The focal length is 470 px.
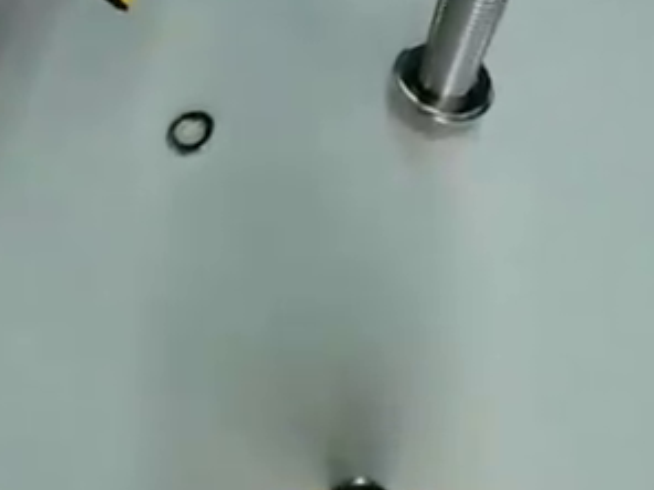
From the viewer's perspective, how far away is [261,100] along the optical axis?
0.176 metres

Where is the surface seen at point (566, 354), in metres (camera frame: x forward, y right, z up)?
(0.142, 0.082, -0.035)

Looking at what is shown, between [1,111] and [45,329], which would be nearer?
[45,329]

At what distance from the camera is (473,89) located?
6.27 inches

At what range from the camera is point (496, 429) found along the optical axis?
0.133 metres

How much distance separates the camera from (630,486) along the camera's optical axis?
0.408ft

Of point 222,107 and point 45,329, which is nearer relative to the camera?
point 45,329

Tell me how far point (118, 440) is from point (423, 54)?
6.48 inches

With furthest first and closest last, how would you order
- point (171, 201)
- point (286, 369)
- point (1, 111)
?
point (1, 111)
point (171, 201)
point (286, 369)

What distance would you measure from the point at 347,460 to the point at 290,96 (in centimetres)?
13.3

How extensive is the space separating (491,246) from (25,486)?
0.611ft

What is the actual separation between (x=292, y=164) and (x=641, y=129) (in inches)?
6.25

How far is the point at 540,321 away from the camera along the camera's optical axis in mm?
146

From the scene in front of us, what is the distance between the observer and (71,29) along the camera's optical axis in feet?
0.650

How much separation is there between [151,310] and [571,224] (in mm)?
152

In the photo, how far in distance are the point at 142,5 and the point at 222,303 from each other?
0.527 ft

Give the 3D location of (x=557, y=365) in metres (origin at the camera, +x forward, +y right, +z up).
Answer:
(0.140, 0.078, -0.039)

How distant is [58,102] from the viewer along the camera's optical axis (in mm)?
181

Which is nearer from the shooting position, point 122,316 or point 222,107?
point 122,316

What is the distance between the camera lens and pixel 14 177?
0.168 metres

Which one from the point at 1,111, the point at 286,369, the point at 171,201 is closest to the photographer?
the point at 286,369

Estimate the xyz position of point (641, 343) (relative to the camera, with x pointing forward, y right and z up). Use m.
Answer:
(0.143, 0.116, -0.033)

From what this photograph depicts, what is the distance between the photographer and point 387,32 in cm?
19.0
